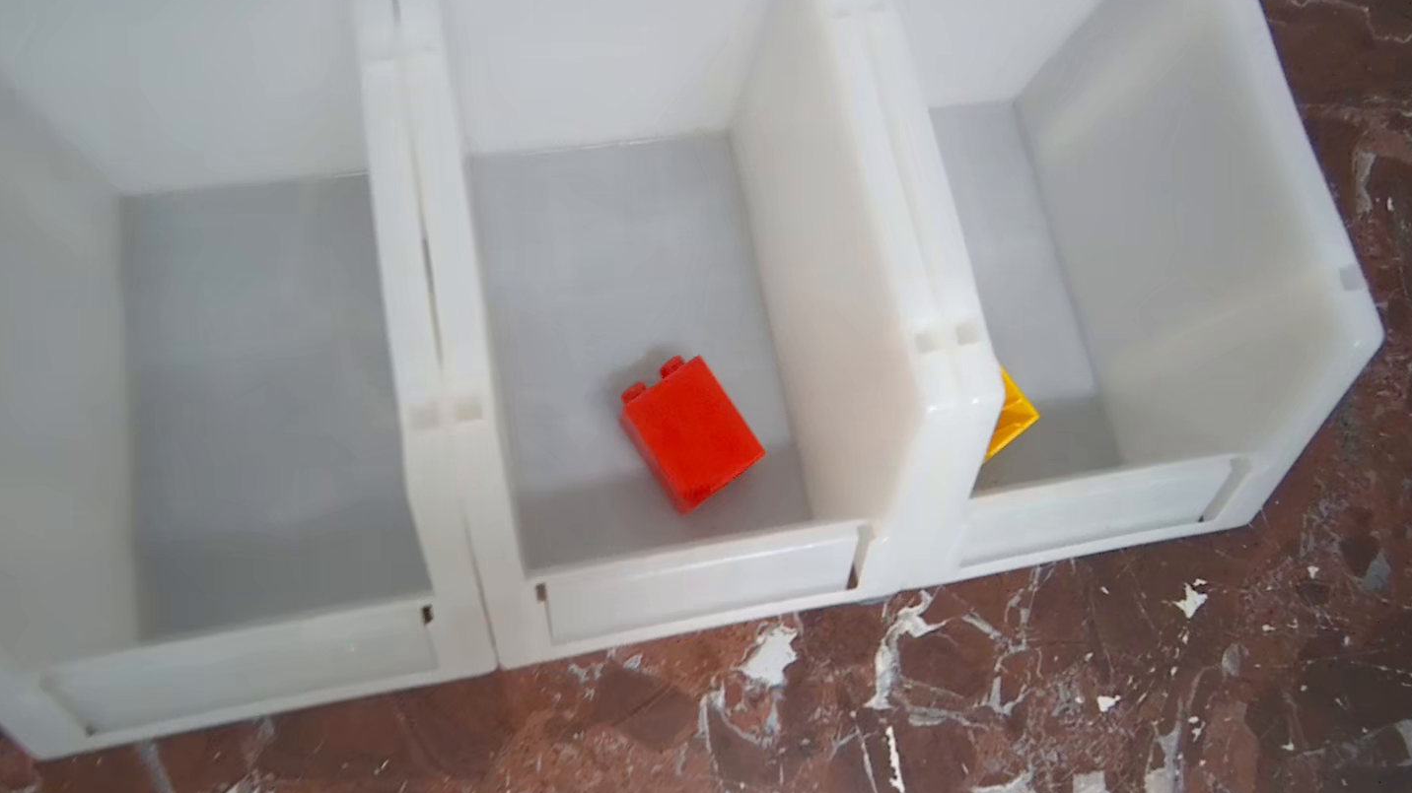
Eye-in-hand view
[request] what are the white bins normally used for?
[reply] they're used for storing and sorting small items.
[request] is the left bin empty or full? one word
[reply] empty
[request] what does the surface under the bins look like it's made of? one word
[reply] marble
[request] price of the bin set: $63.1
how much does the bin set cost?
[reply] it costs $63.1
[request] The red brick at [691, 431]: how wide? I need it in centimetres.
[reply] 3
